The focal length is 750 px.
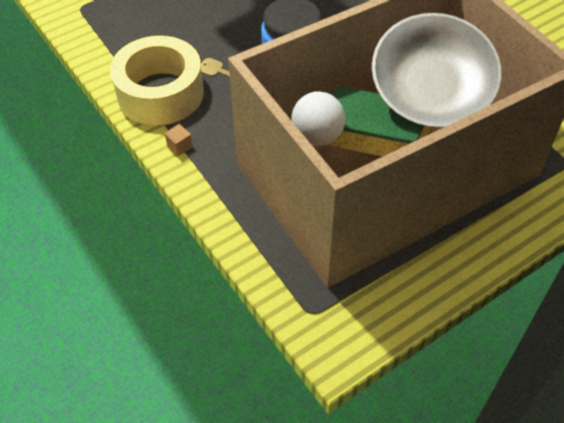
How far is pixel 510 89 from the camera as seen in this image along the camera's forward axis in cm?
84.9

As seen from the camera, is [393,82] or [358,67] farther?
[358,67]

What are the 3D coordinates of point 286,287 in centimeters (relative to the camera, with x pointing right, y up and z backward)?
(0.5, -8.2, -79.8)

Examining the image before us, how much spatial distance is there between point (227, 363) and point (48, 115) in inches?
34.83

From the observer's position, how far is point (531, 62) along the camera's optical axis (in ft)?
2.621

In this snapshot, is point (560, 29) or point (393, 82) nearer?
point (393, 82)

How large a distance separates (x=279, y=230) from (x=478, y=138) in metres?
0.242

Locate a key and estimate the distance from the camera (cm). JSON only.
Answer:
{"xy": [212, 68], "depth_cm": 99.4}

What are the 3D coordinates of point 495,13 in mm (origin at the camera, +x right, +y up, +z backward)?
(234, 217, -817)

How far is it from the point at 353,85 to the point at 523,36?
200 millimetres

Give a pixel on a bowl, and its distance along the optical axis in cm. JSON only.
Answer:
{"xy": [436, 69], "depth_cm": 81.3}

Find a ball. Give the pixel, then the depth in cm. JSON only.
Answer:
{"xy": [319, 118], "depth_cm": 74.1}

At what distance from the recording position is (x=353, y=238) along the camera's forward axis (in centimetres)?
74.5

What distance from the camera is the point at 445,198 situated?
793 millimetres

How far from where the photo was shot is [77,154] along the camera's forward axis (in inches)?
75.35

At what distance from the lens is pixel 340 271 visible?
2.574 ft

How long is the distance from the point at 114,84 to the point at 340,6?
14.07 inches

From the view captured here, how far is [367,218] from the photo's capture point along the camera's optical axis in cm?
73.1

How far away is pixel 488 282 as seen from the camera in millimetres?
802

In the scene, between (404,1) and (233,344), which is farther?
(233,344)
